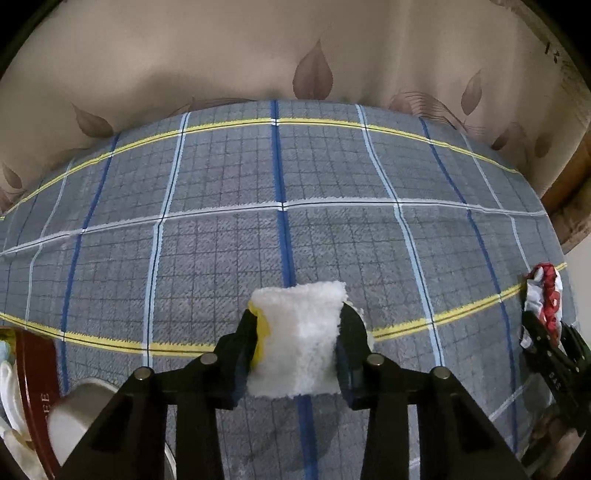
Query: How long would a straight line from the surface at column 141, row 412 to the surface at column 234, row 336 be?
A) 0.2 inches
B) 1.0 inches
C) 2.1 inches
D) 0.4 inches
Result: C)
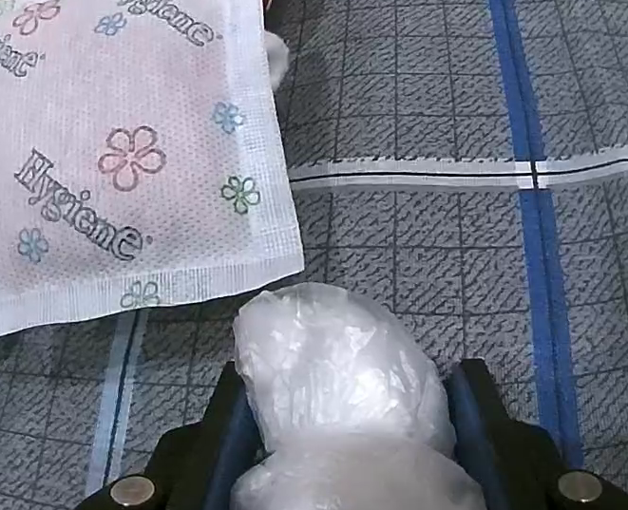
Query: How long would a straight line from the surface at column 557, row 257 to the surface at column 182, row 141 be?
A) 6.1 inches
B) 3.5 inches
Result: B)
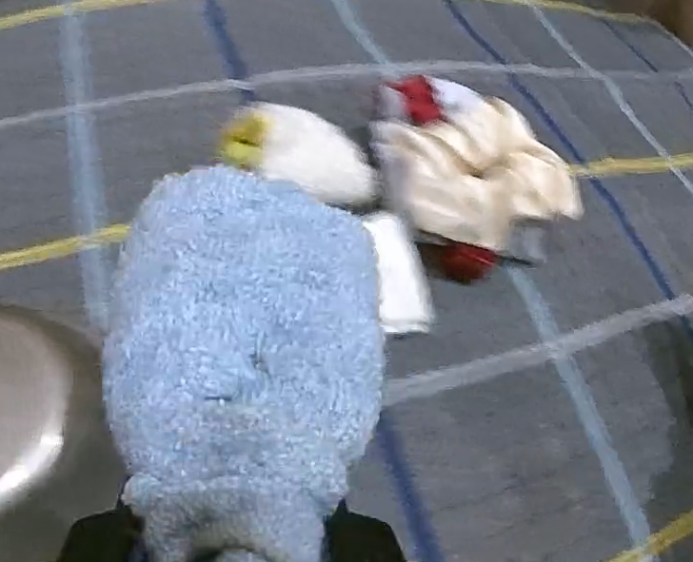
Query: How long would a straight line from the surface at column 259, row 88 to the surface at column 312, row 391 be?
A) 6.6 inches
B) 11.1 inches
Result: B)
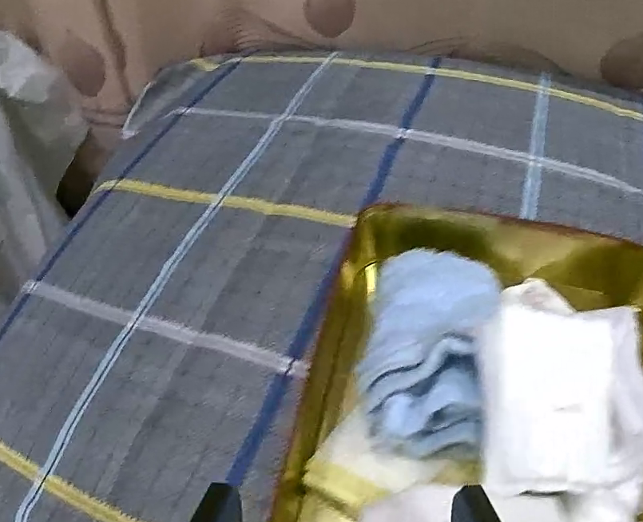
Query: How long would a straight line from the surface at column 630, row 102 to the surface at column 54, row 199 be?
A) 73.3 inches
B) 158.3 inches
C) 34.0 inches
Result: C)
